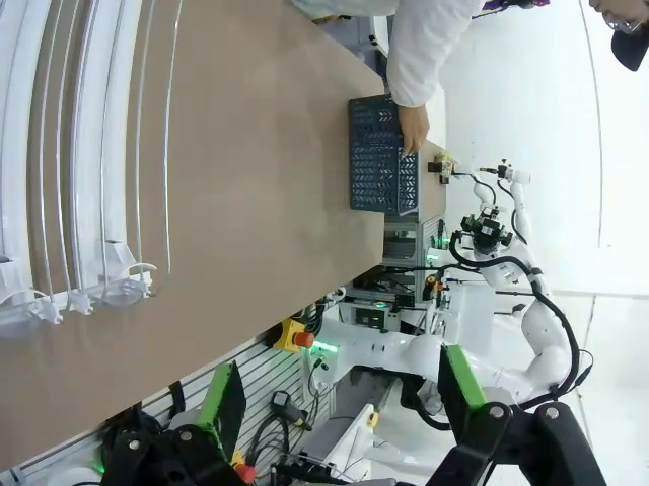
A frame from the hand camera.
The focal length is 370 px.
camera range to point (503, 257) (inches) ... 39.7
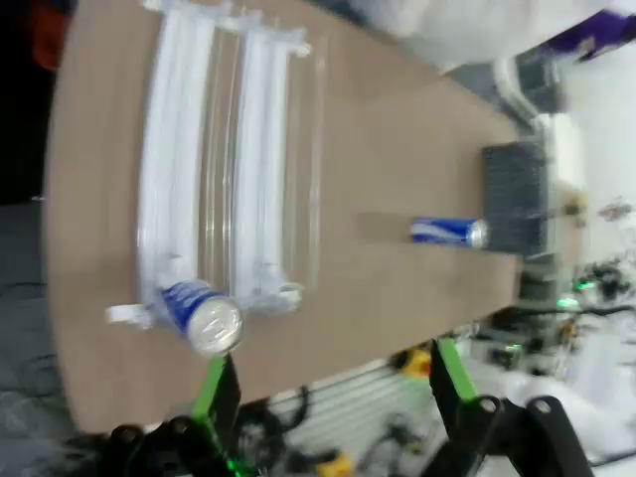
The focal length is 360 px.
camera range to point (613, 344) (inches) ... 81.3
